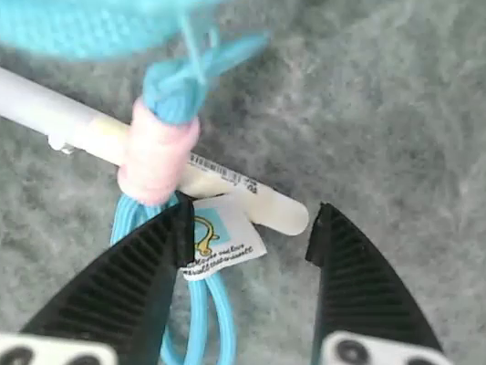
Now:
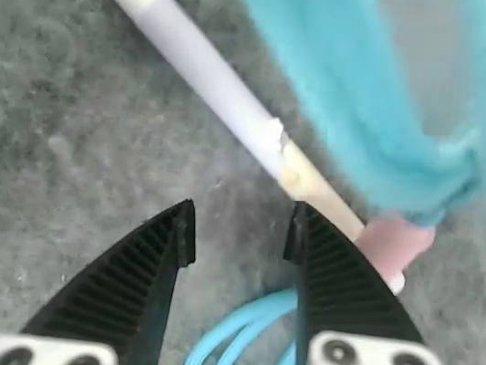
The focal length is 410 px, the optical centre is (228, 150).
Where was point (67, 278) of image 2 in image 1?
out of view
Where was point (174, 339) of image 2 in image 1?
hidden
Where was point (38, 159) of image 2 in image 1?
out of view
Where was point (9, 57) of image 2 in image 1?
out of view
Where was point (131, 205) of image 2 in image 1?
[10, 162]
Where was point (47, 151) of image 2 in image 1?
out of view
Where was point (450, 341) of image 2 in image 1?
[430, 236]
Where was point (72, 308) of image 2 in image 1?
on the gripper
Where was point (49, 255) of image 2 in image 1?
out of view
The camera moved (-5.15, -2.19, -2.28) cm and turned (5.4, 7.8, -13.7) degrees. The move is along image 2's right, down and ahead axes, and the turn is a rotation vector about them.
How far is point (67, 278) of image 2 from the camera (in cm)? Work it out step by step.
In image 1: out of view, so can't triangulate
Estimated depth: about 14.8 cm
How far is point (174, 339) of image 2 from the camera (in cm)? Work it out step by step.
In image 1: hidden, so can't triangulate
Estimated depth: about 15.7 cm
